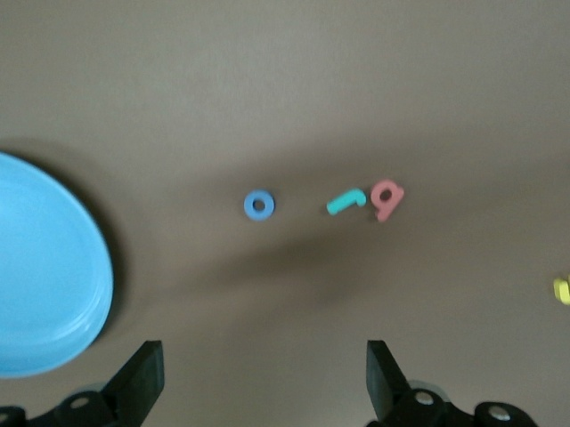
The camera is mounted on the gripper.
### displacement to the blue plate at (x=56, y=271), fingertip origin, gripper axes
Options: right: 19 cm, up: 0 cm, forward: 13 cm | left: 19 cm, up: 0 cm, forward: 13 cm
left: 19 cm, up: 0 cm, forward: 13 cm

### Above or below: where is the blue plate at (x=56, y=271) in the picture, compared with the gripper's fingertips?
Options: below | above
above

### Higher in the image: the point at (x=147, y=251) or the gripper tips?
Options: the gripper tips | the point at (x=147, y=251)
the point at (x=147, y=251)

